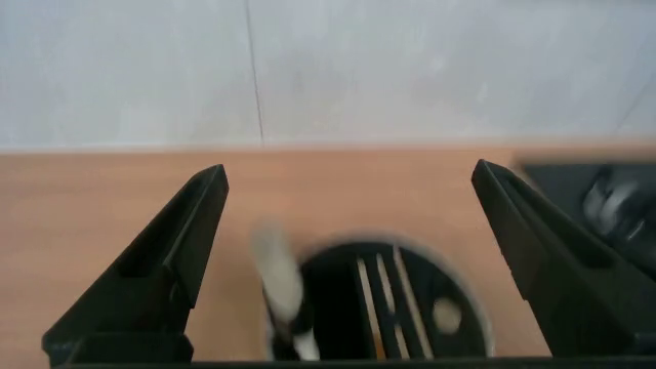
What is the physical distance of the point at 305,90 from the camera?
658 millimetres

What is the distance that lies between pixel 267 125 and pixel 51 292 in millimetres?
453

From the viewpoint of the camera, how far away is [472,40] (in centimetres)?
61.3

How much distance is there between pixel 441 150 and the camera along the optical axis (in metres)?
0.761

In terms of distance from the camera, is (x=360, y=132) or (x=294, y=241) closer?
(x=294, y=241)

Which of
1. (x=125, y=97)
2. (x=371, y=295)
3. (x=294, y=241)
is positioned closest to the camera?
(x=371, y=295)

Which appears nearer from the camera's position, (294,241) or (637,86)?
(294,241)

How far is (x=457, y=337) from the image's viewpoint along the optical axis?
0.216 m

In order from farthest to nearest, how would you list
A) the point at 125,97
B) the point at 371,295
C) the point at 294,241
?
1. the point at 125,97
2. the point at 294,241
3. the point at 371,295

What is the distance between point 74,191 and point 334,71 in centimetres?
51.4

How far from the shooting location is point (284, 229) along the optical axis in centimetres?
53.8

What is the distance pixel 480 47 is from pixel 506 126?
0.690 feet

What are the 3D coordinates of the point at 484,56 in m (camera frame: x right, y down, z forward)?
(0.296, -0.253, 0.635)

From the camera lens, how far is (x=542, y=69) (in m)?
0.660

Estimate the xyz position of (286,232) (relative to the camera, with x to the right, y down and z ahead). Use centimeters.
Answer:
(-7.0, 7.0, 53.3)

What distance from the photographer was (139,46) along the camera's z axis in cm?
58.1

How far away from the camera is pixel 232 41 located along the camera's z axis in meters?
0.586

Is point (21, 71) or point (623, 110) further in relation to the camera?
point (623, 110)

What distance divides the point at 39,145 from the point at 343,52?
655 mm

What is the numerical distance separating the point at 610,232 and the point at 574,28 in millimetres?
377

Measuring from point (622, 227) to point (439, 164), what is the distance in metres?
0.331

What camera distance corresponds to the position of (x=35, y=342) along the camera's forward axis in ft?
1.226

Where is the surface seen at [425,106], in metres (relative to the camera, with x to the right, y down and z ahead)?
(0.200, -0.173, 0.696)
